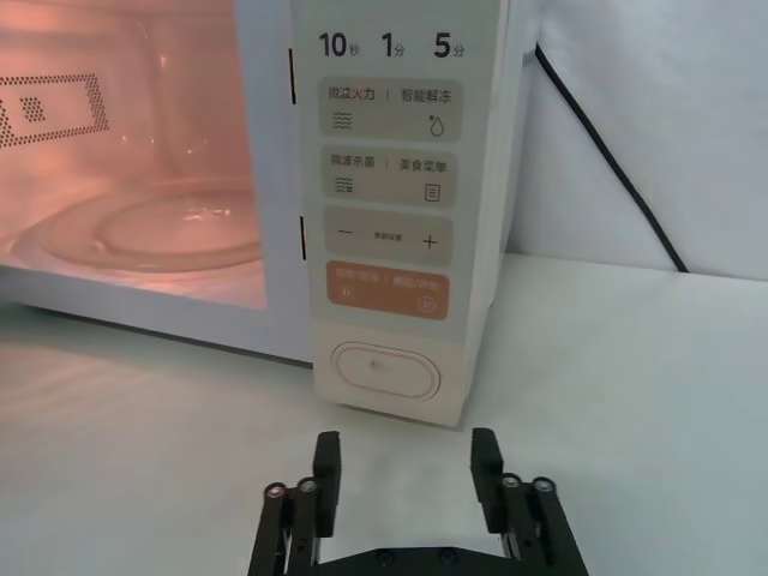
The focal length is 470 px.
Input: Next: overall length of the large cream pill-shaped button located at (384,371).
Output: 5.7 cm
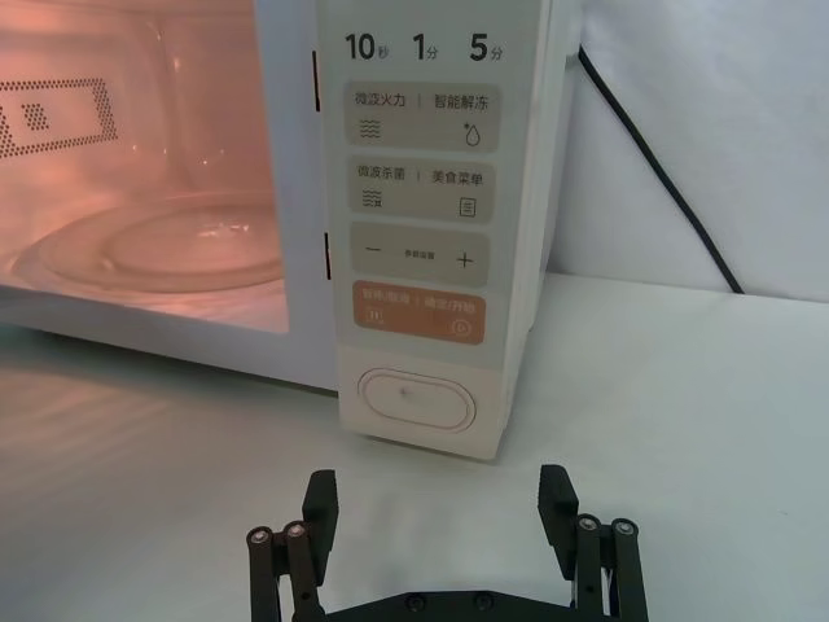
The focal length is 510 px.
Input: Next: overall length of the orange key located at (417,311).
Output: 5.9 cm
